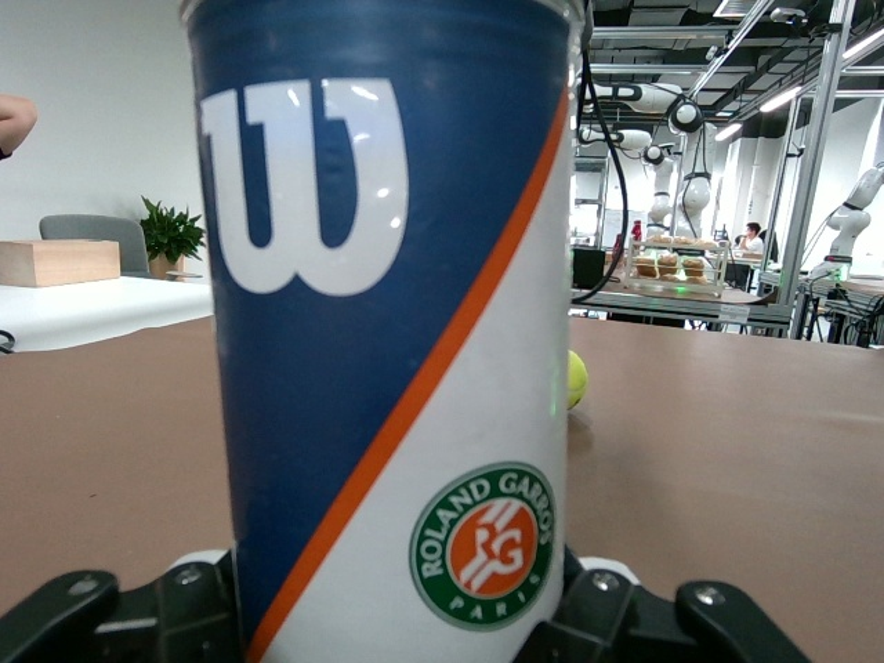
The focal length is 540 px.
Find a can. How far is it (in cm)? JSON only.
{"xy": [387, 316], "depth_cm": 7.4}
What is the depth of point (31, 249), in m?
1.123
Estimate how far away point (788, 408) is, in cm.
58.8
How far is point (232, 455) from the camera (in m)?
0.090
